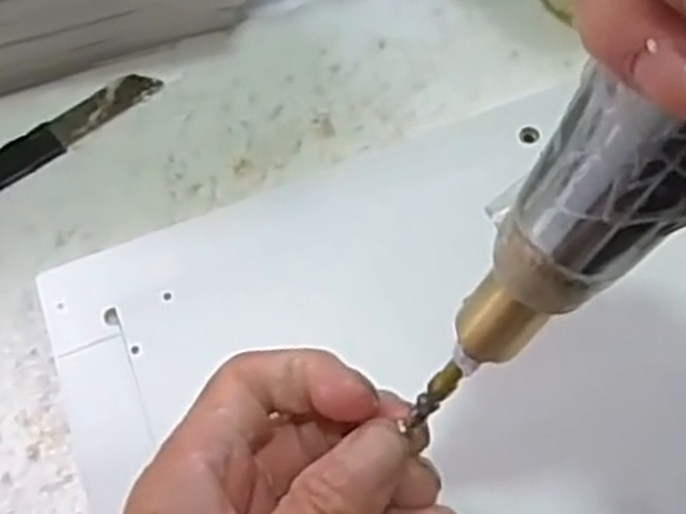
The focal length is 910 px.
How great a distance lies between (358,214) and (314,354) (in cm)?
12.0

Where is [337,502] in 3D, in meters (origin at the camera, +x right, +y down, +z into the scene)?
(-0.002, 0.067, 0.250)

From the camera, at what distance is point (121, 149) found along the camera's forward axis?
1.361 ft

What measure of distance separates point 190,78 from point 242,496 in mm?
234

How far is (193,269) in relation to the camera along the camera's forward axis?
372mm

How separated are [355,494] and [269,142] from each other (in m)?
0.202

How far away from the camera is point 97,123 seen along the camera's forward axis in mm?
422

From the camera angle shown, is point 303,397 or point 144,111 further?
point 144,111

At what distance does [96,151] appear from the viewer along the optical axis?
1.361 feet

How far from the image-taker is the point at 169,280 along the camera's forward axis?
369 mm

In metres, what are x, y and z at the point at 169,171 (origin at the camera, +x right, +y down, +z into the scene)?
(-0.078, -0.038, 0.408)

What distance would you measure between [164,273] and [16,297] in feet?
0.217

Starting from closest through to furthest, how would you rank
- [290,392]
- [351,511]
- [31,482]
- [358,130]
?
[351,511] → [290,392] → [31,482] → [358,130]

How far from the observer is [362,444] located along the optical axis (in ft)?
0.856

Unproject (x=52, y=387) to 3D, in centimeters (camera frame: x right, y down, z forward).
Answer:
(-11.4, 5.2, 36.1)

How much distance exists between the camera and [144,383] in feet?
1.135

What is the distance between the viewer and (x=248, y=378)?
278mm

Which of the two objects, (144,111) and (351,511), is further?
(144,111)

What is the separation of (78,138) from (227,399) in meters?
0.195

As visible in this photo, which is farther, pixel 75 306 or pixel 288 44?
pixel 288 44

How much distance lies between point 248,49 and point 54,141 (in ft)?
0.335

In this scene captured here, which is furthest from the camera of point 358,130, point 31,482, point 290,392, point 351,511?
point 358,130

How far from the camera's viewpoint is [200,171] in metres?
0.407
